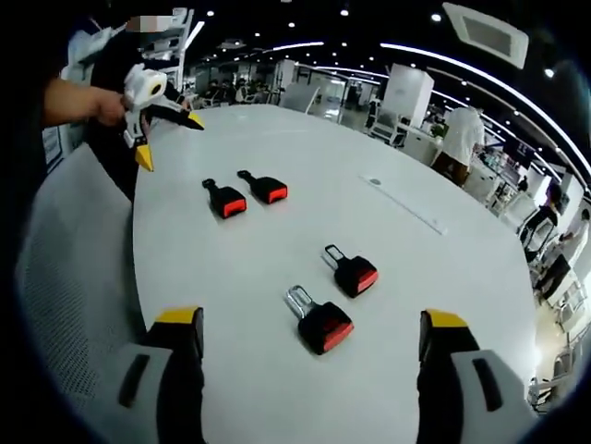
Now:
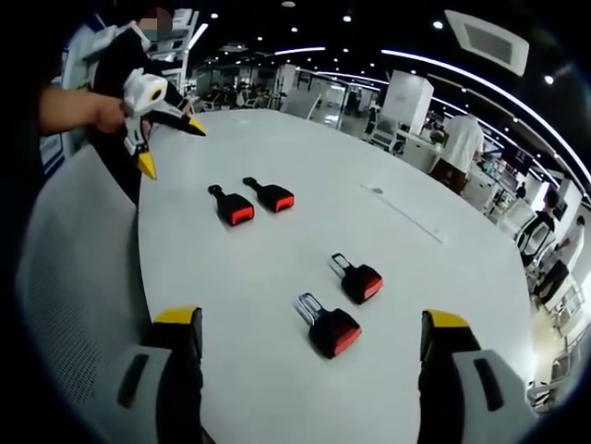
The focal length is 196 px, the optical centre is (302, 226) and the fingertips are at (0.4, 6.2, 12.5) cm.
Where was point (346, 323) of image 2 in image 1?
[338, 317]
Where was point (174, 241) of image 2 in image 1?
[167, 235]
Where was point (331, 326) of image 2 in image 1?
[322, 320]
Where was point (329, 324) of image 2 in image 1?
[319, 318]
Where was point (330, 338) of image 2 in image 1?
[320, 333]
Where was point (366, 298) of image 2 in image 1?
[359, 291]
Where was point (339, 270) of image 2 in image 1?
[332, 262]
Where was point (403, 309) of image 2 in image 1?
[398, 303]
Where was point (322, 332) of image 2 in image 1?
[312, 327]
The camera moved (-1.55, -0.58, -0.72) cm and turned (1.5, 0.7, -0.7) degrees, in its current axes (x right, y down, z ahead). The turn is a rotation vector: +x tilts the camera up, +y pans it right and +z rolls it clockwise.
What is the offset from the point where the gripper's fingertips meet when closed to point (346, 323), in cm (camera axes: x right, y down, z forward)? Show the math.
Match in image 1: (338, 317)
Lens distortion: too large to triangulate
Depth ≈ 19.8 cm
Right of the camera ≈ 5.0 cm
Down from the camera ≈ 10.9 cm
Offset = (right, down, depth) − fingertips = (5.0, 10.9, 19.8) − (0.4, 6.2, 12.5) = (4.6, 4.7, 7.3) cm
Would the fingertips close on that exact spot? no
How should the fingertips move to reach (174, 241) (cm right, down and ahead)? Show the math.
Match in image 1: (167, 235)
Lens distortion: too large to triangulate
Depth ≈ 27.4 cm
Right of the camera ≈ -21.5 cm
Down from the camera ≈ 2.6 cm
Offset = (right, down, depth) − fingertips = (-21.5, 2.6, 27.4) − (0.4, 6.2, 12.5) = (-21.9, -3.6, 14.9) cm
Would the fingertips close on that exact spot? no
